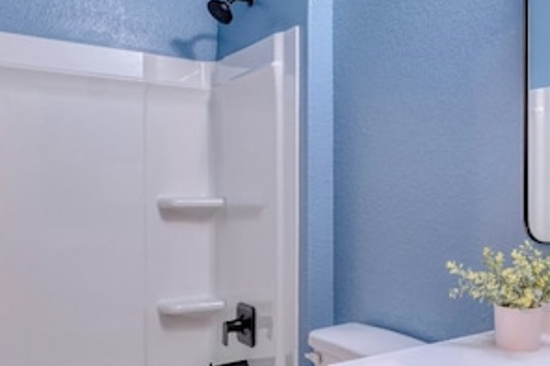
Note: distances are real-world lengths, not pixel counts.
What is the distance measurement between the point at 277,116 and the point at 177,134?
0.55 meters

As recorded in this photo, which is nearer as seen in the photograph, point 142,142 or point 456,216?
point 456,216

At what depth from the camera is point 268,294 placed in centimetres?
179

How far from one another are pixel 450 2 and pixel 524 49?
275mm

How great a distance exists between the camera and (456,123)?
1276mm

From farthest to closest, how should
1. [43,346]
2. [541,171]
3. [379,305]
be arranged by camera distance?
[43,346], [379,305], [541,171]

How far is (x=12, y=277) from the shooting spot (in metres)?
1.88

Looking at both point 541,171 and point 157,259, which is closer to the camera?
point 541,171

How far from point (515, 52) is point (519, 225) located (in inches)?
15.2

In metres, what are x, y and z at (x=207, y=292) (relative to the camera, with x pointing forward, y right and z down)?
(2.17, -0.26, 0.44)

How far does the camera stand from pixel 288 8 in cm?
180

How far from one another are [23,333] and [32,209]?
42 centimetres

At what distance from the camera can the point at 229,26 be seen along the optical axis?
2196 mm

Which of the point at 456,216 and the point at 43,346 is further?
the point at 43,346

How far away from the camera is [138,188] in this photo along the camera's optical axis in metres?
2.08

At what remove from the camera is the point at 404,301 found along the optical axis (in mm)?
1406

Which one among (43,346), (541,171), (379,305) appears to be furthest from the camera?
(43,346)

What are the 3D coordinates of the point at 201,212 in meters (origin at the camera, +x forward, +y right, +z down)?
(2.18, -0.28, 0.12)

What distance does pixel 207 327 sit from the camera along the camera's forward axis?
7.07ft

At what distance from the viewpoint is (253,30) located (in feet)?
6.58

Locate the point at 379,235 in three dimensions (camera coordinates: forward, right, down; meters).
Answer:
(1.50, 0.31, 0.15)

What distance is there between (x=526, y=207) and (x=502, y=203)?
0.22 feet

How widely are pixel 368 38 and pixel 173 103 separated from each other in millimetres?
892
